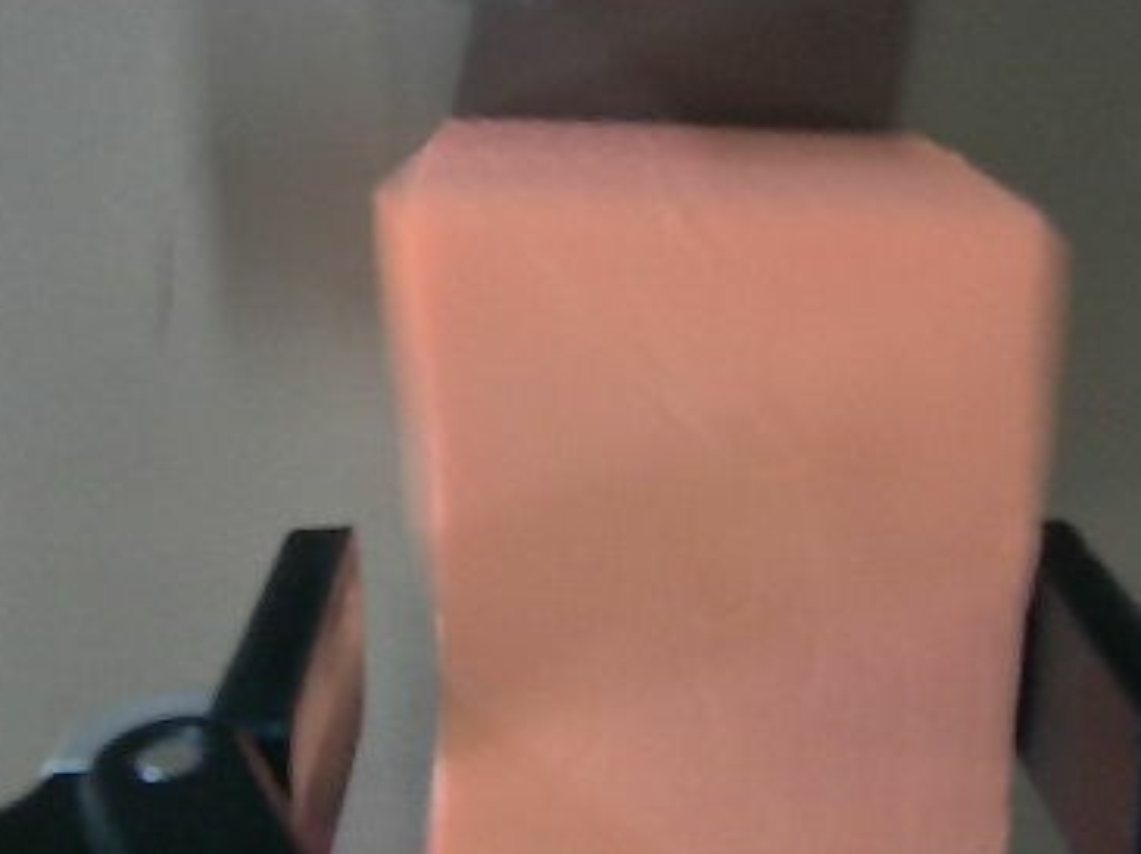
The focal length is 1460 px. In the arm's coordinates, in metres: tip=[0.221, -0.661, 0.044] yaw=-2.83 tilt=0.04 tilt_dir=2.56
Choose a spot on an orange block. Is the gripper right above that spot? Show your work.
Orange block: at (709, 531)
Spot straight below the gripper: (682, 583)
Error right in the image: about 0.000 m
Error up in the image: about 0.018 m
Image right, in the arm's axes = (cos(yaw), sin(yaw)) = (cos(-2.83), sin(-2.83)) = (-0.952, -0.307)
Image up, in the arm's axes = (-sin(yaw), cos(yaw)) = (0.307, -0.952)
Move = error right * image right + error up * image up = 0.000 * (-0.952, -0.307) + 0.018 * (0.307, -0.952) = (0.006, -0.017) m
Target = tip + move = (0.221, -0.661) + (0.006, -0.017) = (0.227, -0.678) m
Distance to move = sqrt(0.006^2 + (-0.017)^2) = 0.018 m
Lined up (within 0.02 m)? 0.018 < 0.02, so yes
